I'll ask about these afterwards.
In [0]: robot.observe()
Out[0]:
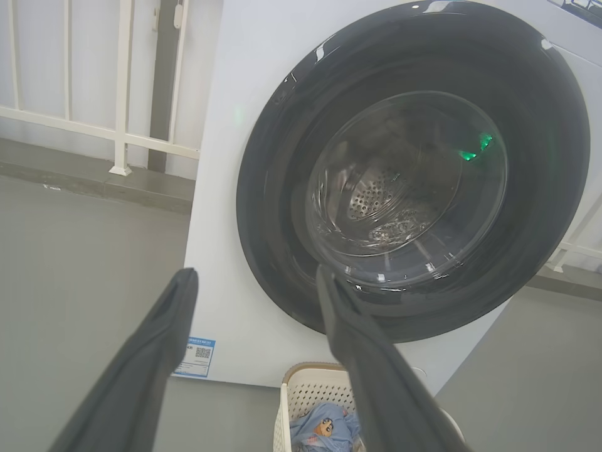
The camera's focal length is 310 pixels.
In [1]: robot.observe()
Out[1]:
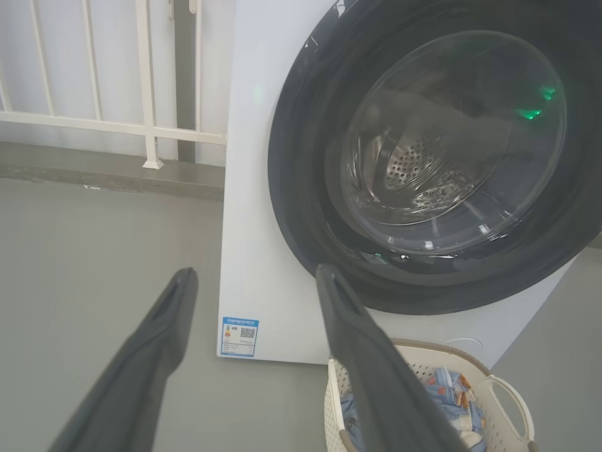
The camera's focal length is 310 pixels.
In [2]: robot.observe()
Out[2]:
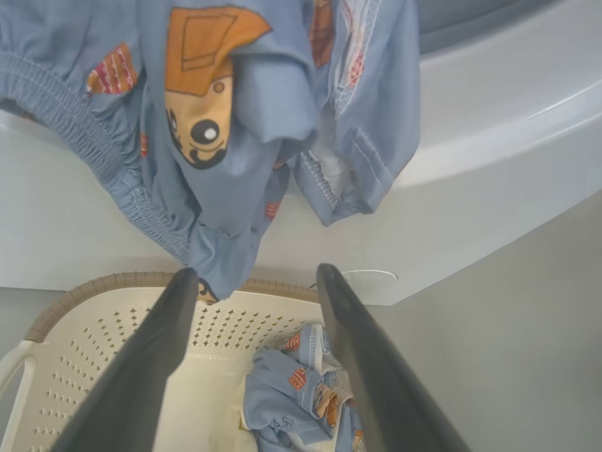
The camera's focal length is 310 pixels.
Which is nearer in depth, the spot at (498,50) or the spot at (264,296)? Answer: the spot at (498,50)
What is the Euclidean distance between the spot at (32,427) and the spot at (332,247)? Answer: 10.1 inches
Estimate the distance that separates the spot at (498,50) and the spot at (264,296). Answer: 8.9 inches
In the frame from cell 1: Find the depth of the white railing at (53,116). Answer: 44.6 inches
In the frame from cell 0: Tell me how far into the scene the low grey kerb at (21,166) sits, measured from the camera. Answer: 41.3 inches
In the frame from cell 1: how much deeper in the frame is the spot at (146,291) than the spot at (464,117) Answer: 11.4 inches
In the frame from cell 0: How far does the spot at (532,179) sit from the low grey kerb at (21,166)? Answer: 59.3 inches
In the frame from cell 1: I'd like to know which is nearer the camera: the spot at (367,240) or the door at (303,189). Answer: the door at (303,189)
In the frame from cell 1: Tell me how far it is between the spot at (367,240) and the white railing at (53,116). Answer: 53.0 inches
